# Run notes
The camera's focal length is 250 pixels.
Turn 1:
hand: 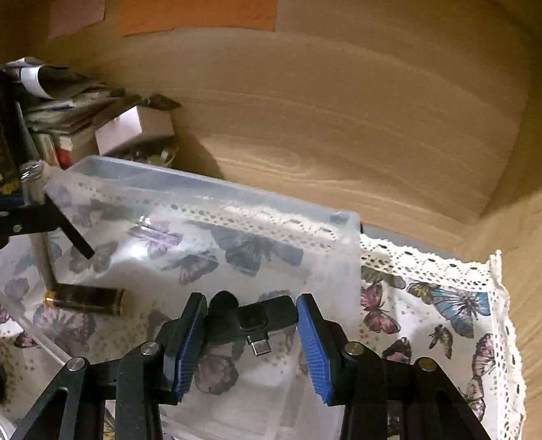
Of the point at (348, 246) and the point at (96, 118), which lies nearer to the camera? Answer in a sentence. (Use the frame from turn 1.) Of the point at (348, 246) and the point at (96, 118), the lower depth value goes to the point at (348, 246).
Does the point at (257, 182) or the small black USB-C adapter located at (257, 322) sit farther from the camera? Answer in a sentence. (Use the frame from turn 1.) As for the point at (257, 182) and the small black USB-C adapter located at (257, 322), the farther away is the point at (257, 182).
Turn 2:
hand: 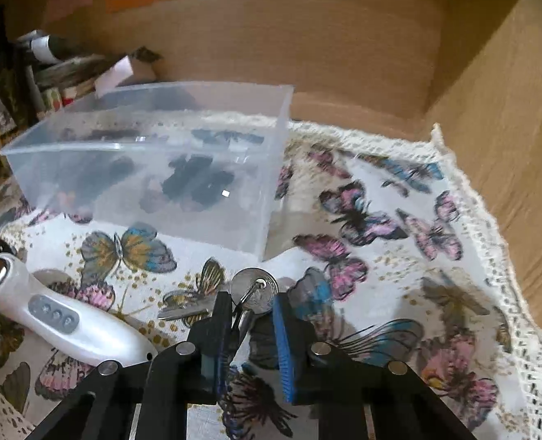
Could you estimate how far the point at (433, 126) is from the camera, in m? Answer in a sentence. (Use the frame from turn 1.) In camera coordinates, the point at (433, 126) has a depth of 0.229 metres.
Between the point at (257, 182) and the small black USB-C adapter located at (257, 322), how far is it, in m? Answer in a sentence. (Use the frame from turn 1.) The Euclidean distance from the small black USB-C adapter located at (257, 322) to the point at (257, 182) measures 0.238 metres.
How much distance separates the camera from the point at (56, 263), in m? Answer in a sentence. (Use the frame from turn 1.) The picture puts the point at (56, 263) at a depth of 0.176 metres.
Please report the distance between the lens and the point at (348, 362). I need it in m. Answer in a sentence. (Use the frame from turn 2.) In camera coordinates, the point at (348, 362) has a depth of 0.070 metres.
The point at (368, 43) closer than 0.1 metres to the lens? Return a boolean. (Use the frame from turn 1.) false
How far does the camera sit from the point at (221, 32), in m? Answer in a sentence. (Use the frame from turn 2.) The point at (221, 32) is at a depth of 0.292 metres.
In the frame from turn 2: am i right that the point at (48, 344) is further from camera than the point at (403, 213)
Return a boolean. false
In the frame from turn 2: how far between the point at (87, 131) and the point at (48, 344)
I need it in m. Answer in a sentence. In the real scene, the point at (87, 131) and the point at (48, 344) are separated by 0.306 metres, point to point.
